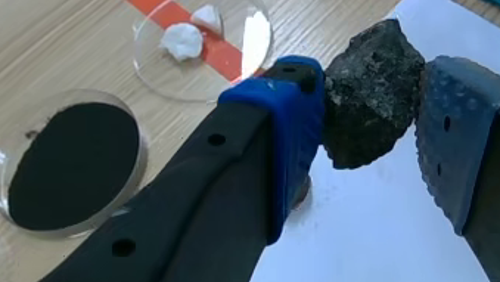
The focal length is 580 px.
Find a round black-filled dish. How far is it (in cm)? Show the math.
Position in the image: (73, 163)
Edges: (10, 219), (129, 108)
Apparent size = √((129 − 10)² + (219 − 108)²) = 163 px
Actual size ≈ 8.6 cm
Depth = focal length × actual size / apparent size = 580 × 8.6 / 163 = 30.6 cm
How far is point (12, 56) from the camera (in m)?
0.376
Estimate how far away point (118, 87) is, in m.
0.356
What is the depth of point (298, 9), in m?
0.377
